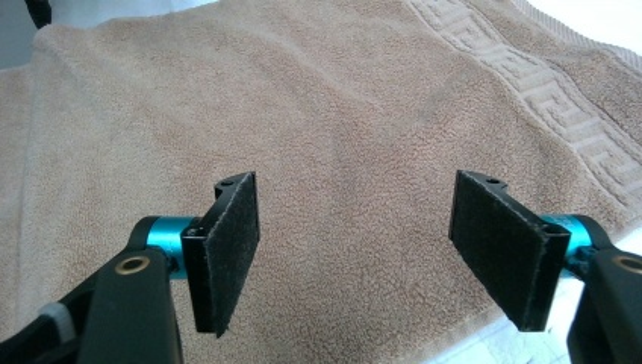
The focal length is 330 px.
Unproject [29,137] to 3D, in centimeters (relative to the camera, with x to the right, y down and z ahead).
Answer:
(-21.0, -3.2, 23.6)

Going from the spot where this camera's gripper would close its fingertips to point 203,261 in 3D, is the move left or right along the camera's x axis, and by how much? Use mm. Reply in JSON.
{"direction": "left", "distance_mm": 33}

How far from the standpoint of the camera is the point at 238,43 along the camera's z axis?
28.6 cm

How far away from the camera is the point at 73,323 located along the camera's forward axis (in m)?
0.061

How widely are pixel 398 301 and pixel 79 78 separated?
0.985ft

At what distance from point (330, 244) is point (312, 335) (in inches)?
1.80

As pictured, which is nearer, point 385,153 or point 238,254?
point 238,254

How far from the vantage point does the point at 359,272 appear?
0.166 meters

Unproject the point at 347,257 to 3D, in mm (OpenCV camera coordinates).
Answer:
(14, 39, 171)

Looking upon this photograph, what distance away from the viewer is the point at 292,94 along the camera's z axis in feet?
0.802

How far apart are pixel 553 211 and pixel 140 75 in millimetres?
308

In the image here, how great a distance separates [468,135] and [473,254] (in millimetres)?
140

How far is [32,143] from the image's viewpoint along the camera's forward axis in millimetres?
232

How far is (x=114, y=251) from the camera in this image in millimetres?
181

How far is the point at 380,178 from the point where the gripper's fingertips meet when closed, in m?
0.090

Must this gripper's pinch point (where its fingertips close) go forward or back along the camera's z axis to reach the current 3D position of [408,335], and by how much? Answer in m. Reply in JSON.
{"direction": "forward", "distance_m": 0.036}

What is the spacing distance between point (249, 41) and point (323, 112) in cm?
11.2

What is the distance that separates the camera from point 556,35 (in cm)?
26.7

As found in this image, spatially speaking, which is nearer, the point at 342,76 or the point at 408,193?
the point at 408,193

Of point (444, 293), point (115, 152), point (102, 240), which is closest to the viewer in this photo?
point (444, 293)

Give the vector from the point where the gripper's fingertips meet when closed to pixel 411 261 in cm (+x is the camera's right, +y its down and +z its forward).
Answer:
(3.8, 3.4, 5.6)

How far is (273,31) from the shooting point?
29.3 cm

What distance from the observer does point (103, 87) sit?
0.263 metres

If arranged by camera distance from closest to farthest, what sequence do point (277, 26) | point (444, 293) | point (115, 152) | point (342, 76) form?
1. point (444, 293)
2. point (115, 152)
3. point (342, 76)
4. point (277, 26)

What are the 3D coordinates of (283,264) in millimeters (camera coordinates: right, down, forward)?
(-19, 43, 171)

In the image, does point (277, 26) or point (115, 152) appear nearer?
point (115, 152)

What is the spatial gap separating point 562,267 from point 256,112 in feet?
0.670
